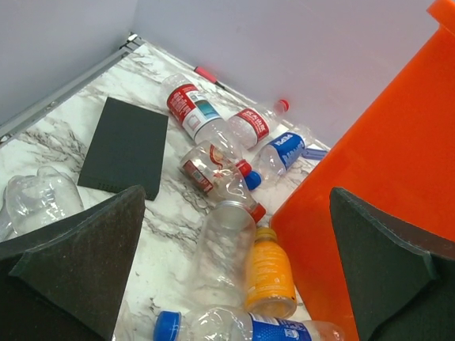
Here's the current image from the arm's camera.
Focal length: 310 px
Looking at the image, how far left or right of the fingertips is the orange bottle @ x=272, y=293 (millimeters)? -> 32 millimeters right.
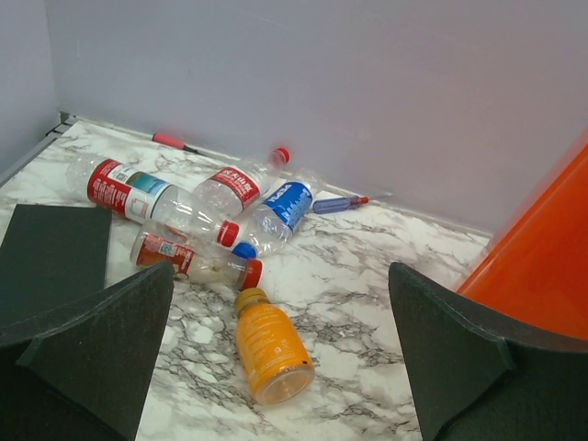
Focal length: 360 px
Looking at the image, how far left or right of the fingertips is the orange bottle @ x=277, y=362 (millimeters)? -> 12 millimeters left.
